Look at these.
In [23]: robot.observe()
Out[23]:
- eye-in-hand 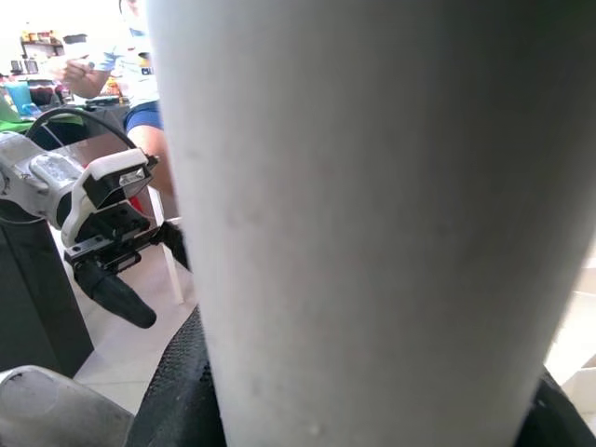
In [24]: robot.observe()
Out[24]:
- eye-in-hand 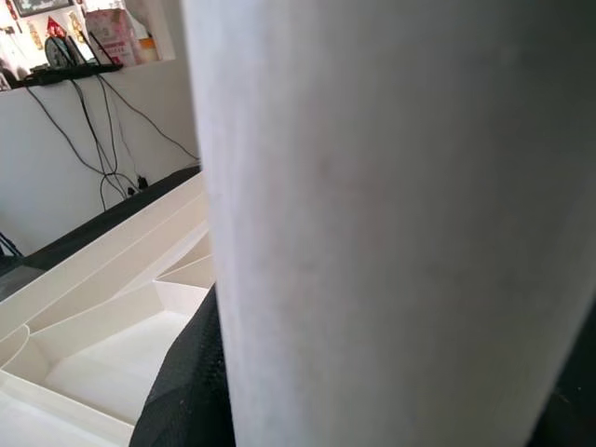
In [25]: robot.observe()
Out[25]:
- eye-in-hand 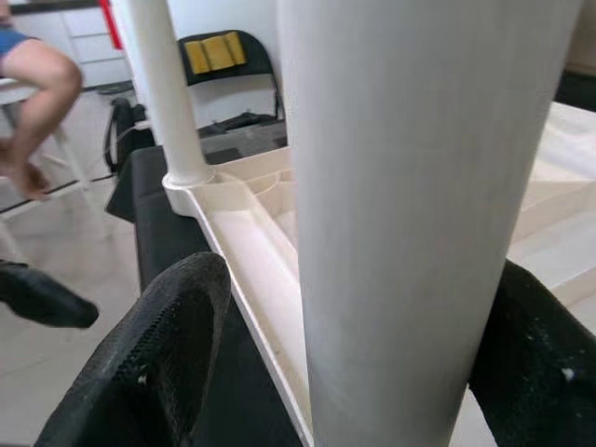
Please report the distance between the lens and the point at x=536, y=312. 0.064 m
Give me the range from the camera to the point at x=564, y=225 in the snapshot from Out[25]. 0.300 m
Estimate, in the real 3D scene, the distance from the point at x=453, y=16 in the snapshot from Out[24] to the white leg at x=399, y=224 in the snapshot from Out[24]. 0.023 m
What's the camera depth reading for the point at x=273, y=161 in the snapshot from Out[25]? 0.391 m
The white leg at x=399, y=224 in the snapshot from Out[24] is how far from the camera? 0.047 m
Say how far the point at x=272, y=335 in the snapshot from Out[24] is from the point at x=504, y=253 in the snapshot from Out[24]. 0.034 m
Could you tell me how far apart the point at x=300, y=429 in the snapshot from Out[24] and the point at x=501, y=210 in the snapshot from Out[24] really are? 0.046 m
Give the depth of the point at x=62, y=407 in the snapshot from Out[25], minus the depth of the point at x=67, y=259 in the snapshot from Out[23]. -0.241 m
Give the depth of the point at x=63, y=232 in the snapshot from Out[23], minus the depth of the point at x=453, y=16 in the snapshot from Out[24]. 0.269 m
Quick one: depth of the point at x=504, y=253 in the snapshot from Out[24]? 0.049 m
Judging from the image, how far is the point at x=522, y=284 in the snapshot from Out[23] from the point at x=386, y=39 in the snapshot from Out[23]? 0.036 m
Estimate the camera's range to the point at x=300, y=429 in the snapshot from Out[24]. 0.062 m
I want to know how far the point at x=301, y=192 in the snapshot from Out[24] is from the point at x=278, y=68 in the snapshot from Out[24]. 0.015 m
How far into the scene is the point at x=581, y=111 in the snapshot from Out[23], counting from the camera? 0.043 m
